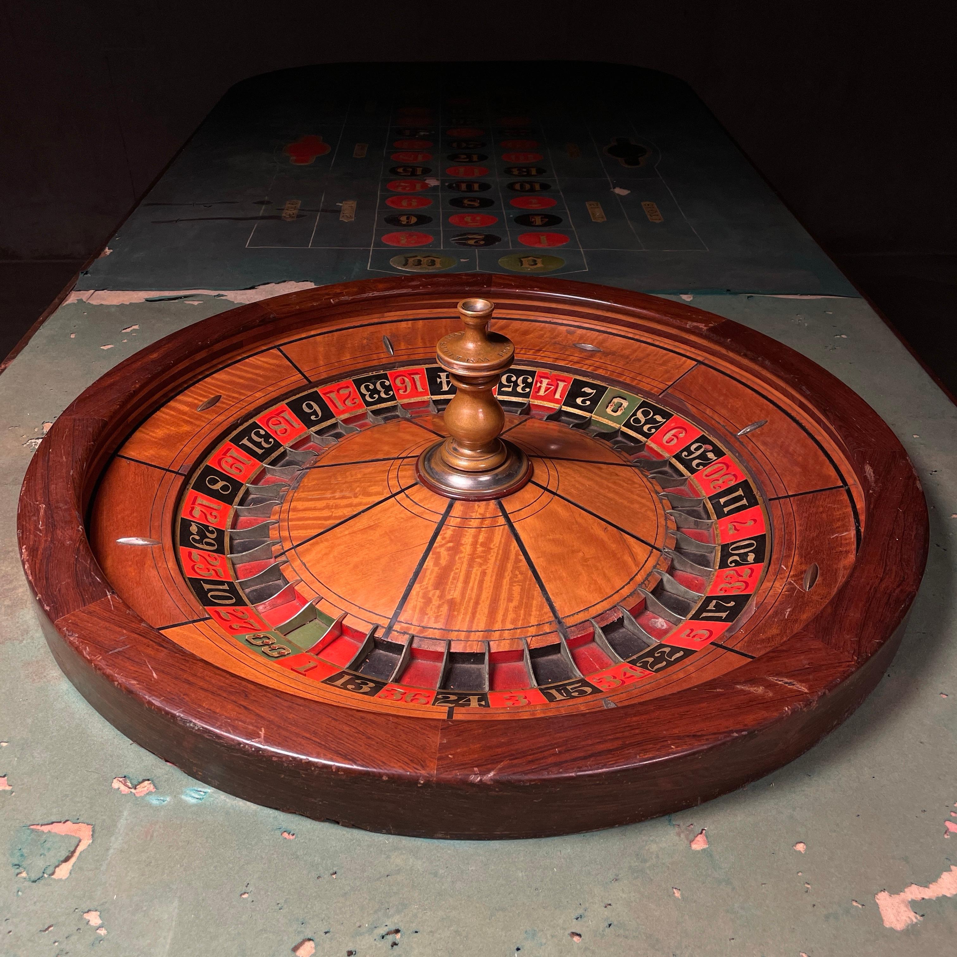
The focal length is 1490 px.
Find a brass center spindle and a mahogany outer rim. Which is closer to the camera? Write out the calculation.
Brass center spindle: pixel (475, 415), depth: about 138.5 cm
Mahogany outer rim: pixel (474, 744), depth: about 109.5 cm
Compare the depths: 109.5 < 138.5
Answer: mahogany outer rim
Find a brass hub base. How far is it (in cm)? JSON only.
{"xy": [474, 479], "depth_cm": 140.2}
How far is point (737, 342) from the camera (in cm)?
157.0
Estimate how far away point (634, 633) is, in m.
1.305
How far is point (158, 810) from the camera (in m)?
1.155
